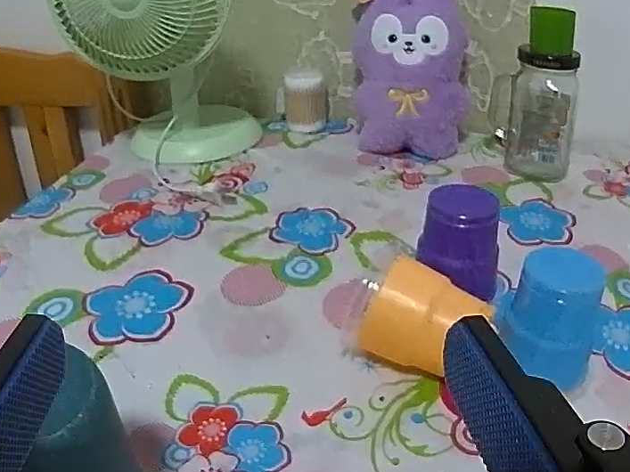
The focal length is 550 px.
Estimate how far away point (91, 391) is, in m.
0.197
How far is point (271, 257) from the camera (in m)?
0.465
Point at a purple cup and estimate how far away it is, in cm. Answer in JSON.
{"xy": [458, 242], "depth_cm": 35.5}
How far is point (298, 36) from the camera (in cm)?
73.3
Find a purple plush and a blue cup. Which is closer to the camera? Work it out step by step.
Purple plush: at (408, 45), depth ≈ 60.8 cm
Blue cup: at (547, 322), depth ≈ 27.1 cm
Compare the depths: 27.1 < 60.8
Answer: blue cup
